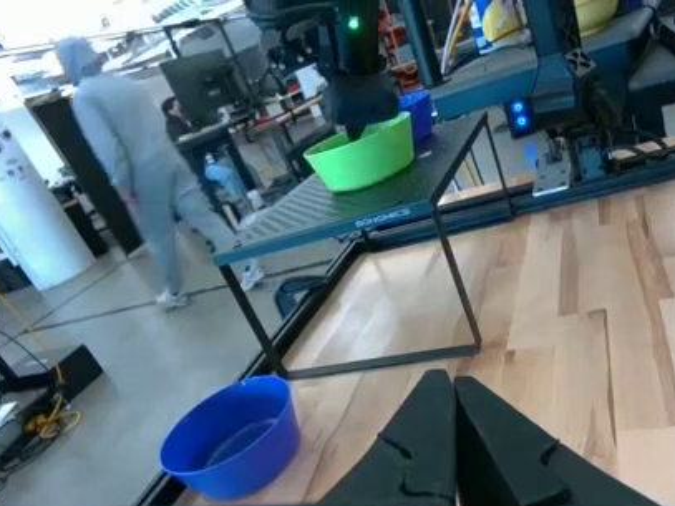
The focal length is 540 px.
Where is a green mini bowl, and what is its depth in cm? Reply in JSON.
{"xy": [355, 165], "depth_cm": 52.6}
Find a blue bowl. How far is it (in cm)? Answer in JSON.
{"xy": [218, 432], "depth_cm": 49.9}
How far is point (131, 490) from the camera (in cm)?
207.2
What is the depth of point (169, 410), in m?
2.530
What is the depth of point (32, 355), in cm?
330.4
